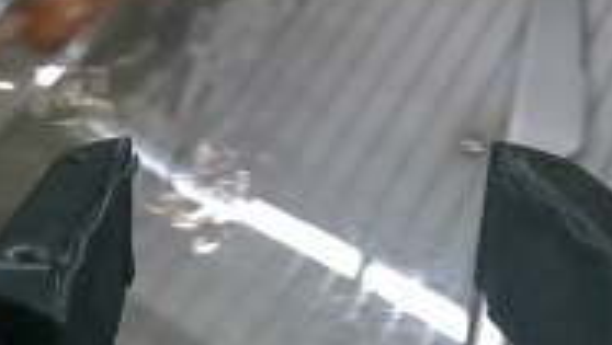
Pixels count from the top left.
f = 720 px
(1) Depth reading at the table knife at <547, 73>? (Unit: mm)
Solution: 228 mm
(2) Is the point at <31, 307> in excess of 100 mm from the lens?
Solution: no
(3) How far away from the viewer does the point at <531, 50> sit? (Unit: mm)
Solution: 232 mm
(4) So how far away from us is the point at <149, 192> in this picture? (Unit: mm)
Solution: 219 mm
